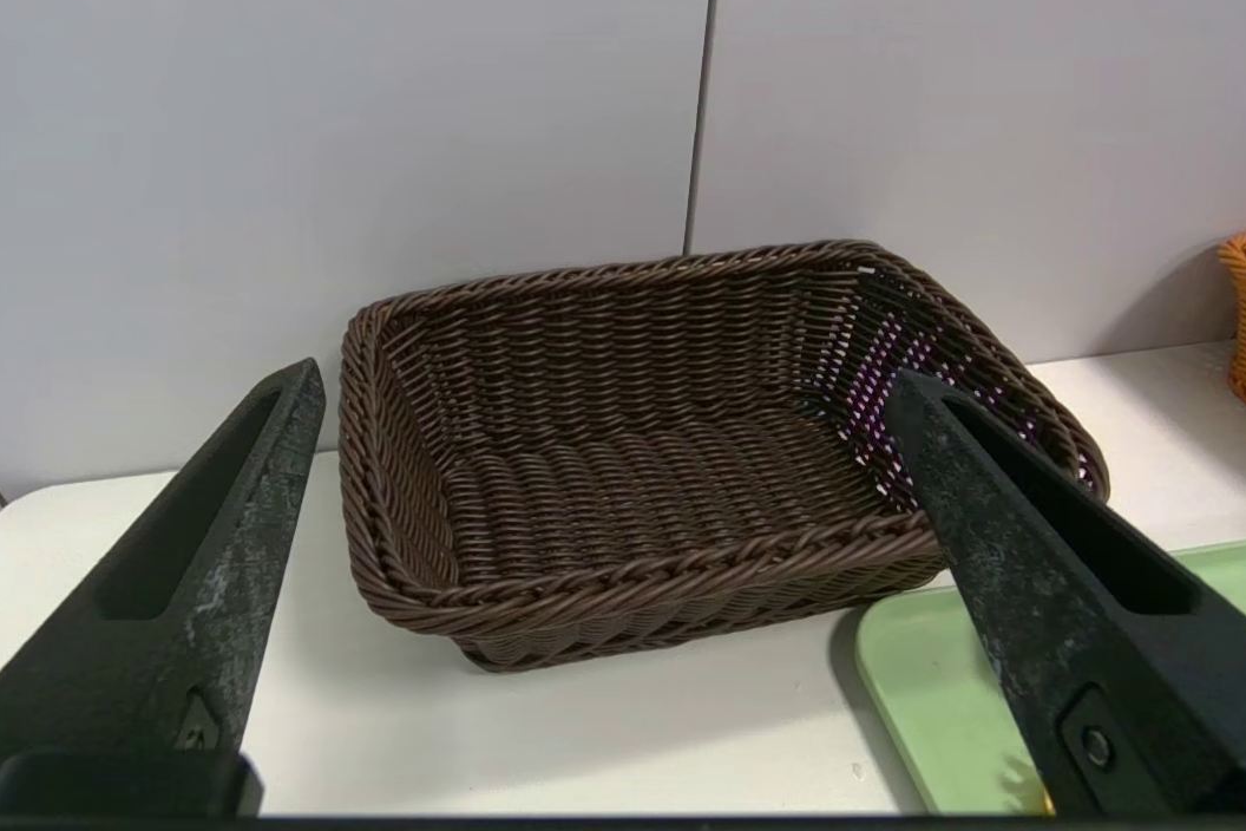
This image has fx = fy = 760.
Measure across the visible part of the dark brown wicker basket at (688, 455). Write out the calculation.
Actual span ≈ 29.9 cm
Edges: (342, 501), (1043, 384)
Span in pixels = √((1043 - 342)² + (501 - 384)²) = 711 px
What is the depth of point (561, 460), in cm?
43.0
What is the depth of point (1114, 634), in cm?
7.1
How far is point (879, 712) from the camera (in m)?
0.32
